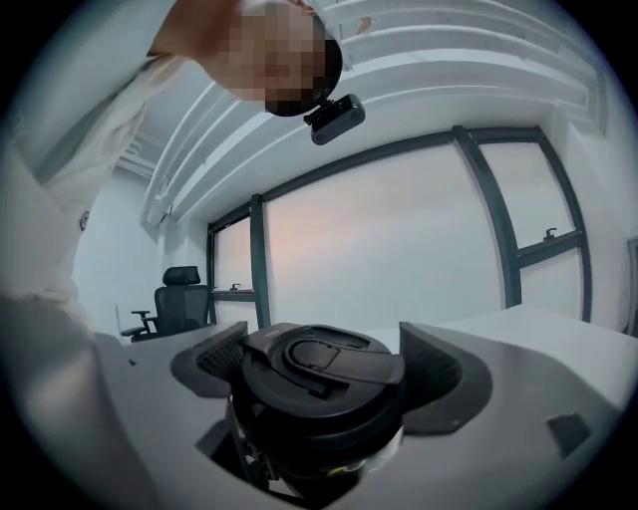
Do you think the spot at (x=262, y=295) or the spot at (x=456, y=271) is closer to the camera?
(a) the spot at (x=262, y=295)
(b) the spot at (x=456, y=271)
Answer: b
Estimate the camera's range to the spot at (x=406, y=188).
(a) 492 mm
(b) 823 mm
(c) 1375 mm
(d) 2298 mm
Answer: b
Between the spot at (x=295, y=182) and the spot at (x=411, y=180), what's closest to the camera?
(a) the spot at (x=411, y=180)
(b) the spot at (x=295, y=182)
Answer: a
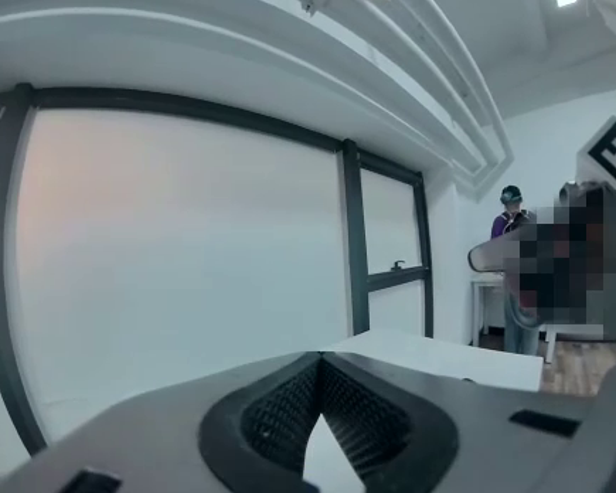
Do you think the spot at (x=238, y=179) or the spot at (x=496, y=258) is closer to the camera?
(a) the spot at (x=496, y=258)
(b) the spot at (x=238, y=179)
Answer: a
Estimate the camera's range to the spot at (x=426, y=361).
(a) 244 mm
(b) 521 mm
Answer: b
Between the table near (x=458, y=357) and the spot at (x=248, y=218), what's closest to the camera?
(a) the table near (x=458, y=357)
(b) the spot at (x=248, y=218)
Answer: a
